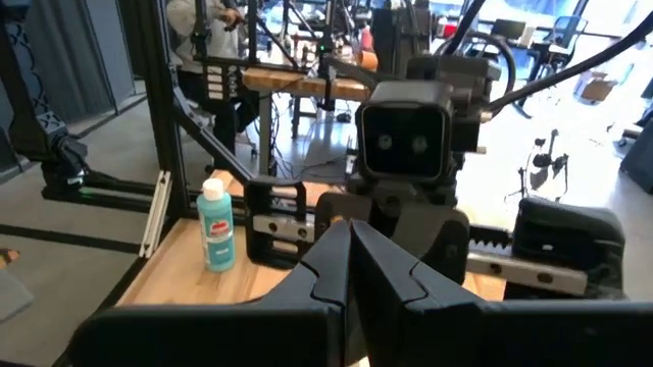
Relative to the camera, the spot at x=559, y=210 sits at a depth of 14.8 centimeters.
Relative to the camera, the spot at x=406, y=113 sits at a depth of 16.1 centimeters.
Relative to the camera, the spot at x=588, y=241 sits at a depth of 14.4 centimeters.
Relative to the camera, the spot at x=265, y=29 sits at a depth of 166.7 centimeters.
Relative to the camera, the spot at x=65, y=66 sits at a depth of 259.7 centimeters.
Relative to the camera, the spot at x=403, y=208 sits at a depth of 15.5 centimeters.
